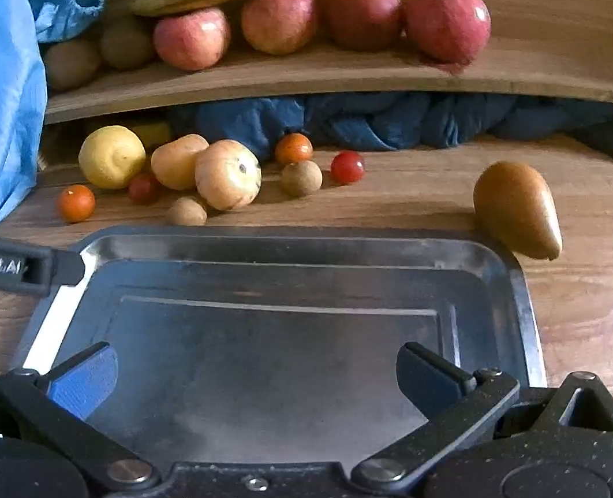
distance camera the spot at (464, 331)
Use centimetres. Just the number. 22.8
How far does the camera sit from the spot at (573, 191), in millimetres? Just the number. 292
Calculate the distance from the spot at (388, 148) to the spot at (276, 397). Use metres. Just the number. 0.218
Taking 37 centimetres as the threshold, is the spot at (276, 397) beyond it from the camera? no
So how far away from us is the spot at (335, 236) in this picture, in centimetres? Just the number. 26.5
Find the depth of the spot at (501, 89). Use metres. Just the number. 0.293
